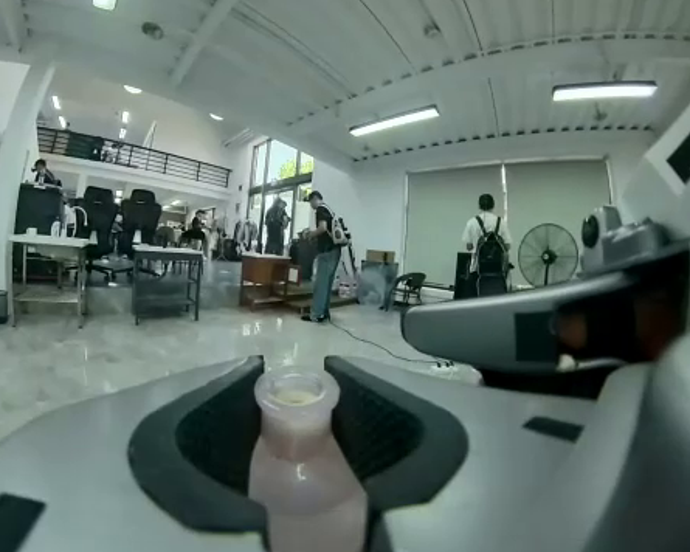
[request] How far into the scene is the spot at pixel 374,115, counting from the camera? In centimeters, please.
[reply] approximately 305 centimeters
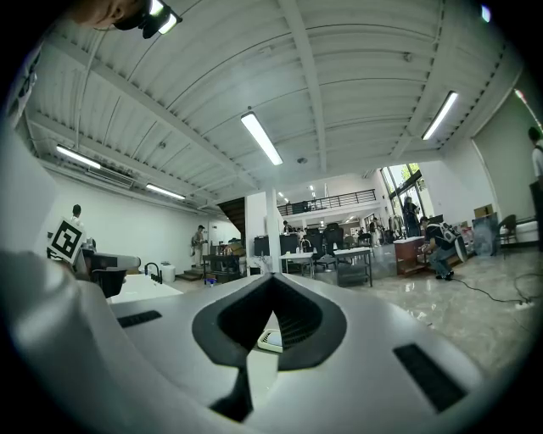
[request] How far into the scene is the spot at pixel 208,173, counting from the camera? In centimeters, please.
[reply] approximately 305 centimeters
